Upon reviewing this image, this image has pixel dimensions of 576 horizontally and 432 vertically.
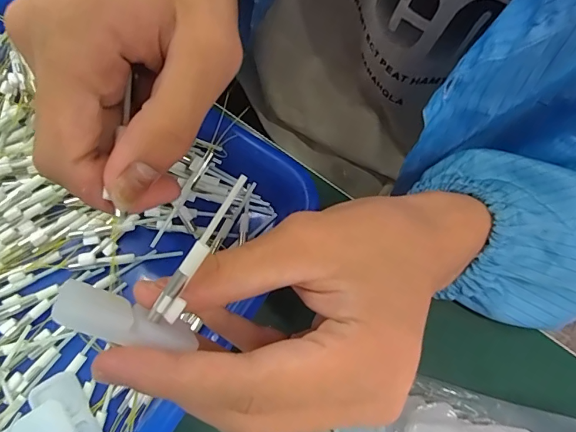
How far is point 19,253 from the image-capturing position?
0.716 feet

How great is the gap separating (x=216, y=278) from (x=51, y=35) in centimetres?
9.1

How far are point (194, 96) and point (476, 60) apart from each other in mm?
127

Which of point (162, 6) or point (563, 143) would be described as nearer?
point (162, 6)

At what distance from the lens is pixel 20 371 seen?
0.197 metres

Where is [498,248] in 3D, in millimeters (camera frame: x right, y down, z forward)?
(100, 16, 213)

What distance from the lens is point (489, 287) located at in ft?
0.723

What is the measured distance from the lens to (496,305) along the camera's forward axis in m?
0.226

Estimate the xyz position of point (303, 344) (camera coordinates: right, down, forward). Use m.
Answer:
(0.005, 0.040, 0.130)

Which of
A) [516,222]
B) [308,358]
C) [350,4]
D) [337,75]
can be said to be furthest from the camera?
[337,75]

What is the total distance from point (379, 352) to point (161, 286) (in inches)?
2.97

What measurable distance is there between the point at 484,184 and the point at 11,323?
0.816 feet

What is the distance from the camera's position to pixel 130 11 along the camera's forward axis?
136mm

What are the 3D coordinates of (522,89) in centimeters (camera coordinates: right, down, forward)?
(11.7, -6.2, 23.2)

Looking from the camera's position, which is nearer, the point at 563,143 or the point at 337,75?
the point at 563,143

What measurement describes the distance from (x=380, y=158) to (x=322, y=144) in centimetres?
5.3

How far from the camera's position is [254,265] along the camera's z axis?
14.6 cm

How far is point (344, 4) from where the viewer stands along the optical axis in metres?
0.313

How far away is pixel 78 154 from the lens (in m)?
0.137

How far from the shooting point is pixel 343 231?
15.7 centimetres

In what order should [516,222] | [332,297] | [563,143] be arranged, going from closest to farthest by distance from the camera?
1. [332,297]
2. [516,222]
3. [563,143]

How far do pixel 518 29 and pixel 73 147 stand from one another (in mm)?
174
